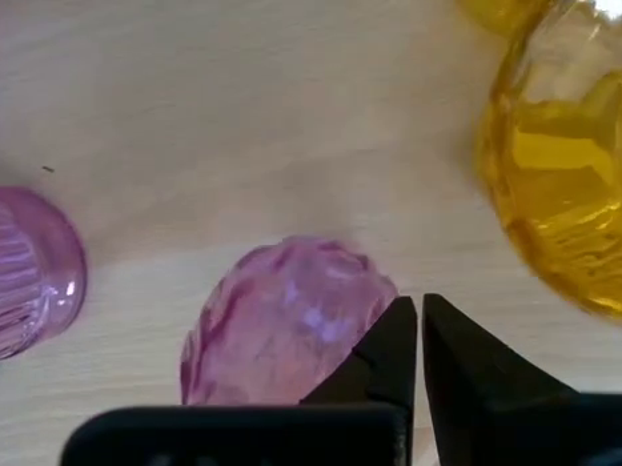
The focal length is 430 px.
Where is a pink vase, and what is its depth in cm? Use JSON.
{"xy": [13, 265], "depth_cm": 14.2}
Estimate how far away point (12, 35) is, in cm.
15.6
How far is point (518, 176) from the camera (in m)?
0.07
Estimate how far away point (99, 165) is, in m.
0.16
